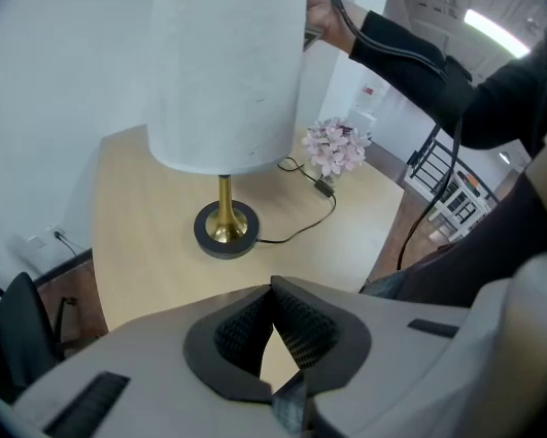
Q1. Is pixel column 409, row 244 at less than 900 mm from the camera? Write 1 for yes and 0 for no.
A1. 0

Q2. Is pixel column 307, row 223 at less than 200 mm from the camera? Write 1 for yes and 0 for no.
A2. 0

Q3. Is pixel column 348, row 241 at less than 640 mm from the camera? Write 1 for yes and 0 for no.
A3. 1

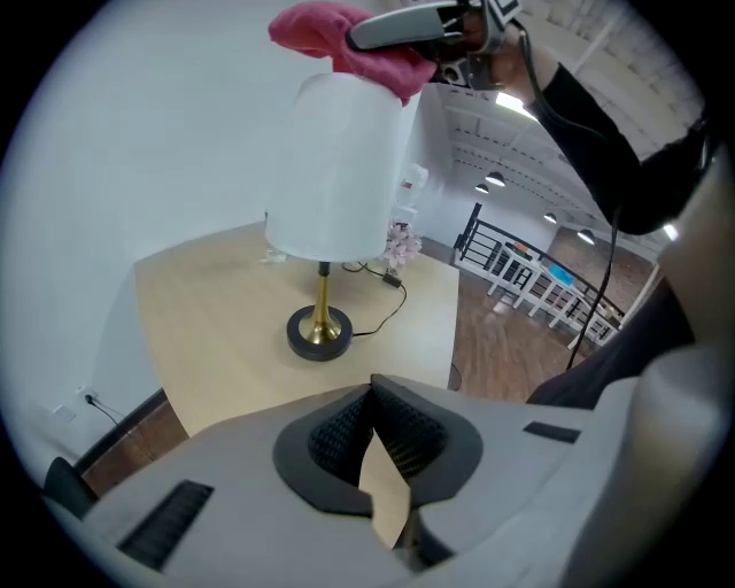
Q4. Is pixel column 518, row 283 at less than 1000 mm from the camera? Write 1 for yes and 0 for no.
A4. 0

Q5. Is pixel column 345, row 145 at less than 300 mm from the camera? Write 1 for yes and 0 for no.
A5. 1

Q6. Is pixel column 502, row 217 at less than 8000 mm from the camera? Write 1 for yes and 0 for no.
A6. 1

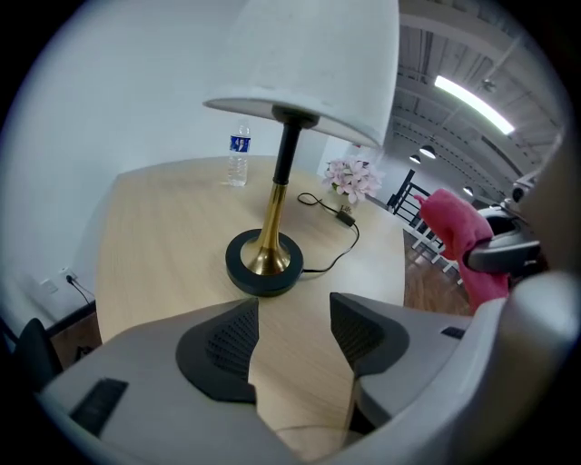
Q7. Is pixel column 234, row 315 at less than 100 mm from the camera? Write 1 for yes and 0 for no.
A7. 1

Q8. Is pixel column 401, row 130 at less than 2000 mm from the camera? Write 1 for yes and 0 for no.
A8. 0

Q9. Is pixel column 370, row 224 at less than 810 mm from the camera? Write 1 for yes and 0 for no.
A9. 1

